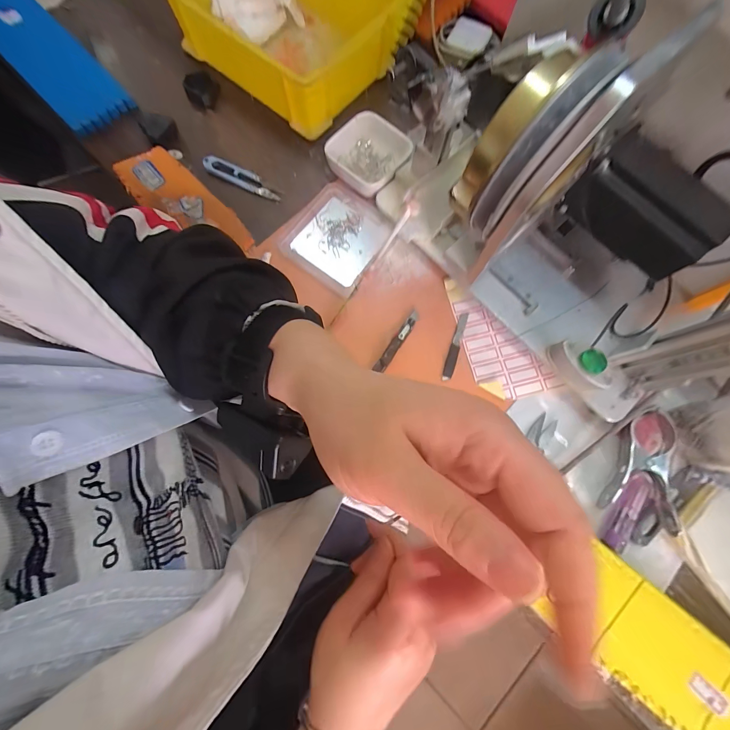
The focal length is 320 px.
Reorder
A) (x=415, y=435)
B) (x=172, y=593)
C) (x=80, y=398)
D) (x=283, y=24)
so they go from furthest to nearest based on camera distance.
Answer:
1. (x=283, y=24)
2. (x=80, y=398)
3. (x=172, y=593)
4. (x=415, y=435)

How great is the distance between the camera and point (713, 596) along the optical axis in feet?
0.97

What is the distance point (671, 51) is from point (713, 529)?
38.8 centimetres

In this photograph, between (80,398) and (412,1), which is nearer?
(80,398)

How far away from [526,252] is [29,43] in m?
0.68

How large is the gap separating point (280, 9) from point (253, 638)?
0.69 metres

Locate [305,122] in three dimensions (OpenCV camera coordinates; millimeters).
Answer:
(-76, -309, 410)

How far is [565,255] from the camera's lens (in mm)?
352

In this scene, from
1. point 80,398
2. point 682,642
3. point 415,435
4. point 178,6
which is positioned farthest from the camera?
point 178,6

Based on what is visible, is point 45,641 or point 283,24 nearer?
point 45,641

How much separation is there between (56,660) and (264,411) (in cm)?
13.1

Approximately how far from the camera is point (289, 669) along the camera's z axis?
0.25 meters

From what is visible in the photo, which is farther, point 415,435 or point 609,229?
point 609,229

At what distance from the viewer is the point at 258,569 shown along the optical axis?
25.3 cm

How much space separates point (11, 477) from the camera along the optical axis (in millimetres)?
150

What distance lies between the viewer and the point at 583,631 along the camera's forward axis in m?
0.09

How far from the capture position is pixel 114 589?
0.15m

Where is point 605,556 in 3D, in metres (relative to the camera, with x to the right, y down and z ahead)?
(0.213, 0.169, 0.285)

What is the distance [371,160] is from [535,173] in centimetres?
25.6

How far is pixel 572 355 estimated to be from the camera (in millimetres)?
305

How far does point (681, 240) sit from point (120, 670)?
436mm

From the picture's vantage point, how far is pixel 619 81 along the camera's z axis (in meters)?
0.17

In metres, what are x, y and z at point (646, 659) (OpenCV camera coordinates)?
(0.234, 0.245, 0.268)
